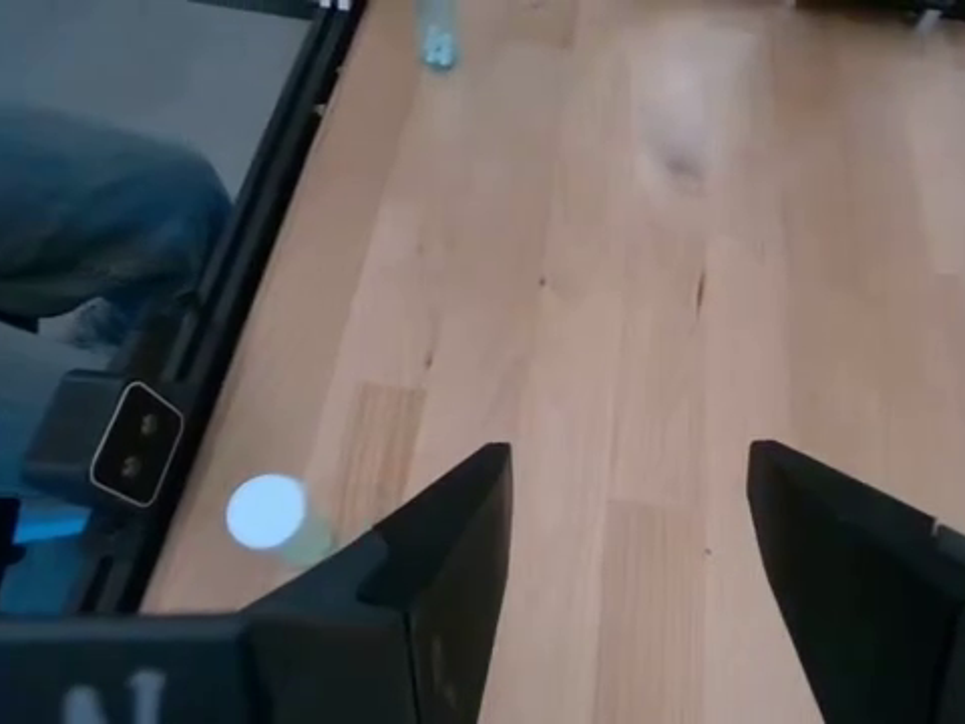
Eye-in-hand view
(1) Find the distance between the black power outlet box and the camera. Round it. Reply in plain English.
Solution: The black power outlet box sits about 24 cm away.
